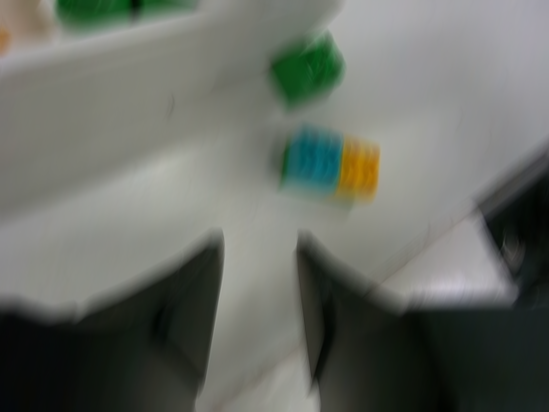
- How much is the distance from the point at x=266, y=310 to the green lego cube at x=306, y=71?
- approximately 17.1 centimetres
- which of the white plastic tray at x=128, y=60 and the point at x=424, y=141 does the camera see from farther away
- the point at x=424, y=141
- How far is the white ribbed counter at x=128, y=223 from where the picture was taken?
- approximately 20.4 centimetres
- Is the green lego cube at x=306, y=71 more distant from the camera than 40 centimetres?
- no
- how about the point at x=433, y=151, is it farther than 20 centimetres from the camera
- yes
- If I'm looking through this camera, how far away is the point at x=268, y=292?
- approximately 23.1 centimetres
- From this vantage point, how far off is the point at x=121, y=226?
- approximately 20.3 centimetres
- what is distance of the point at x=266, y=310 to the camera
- approximately 22.9 centimetres
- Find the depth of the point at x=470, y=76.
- approximately 33.5 centimetres
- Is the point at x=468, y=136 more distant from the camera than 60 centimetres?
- no
